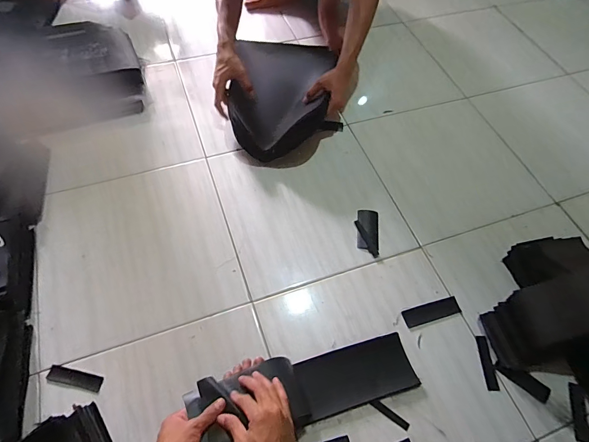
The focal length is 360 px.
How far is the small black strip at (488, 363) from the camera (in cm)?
69.5
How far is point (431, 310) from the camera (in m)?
0.74
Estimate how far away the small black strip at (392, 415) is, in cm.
64.2
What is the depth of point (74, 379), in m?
0.65
